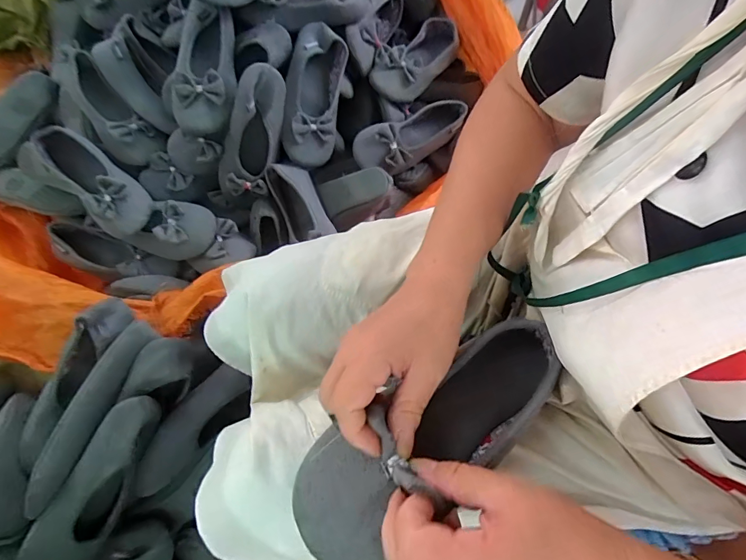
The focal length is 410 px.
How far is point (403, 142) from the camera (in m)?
0.704
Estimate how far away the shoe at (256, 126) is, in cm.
67.4
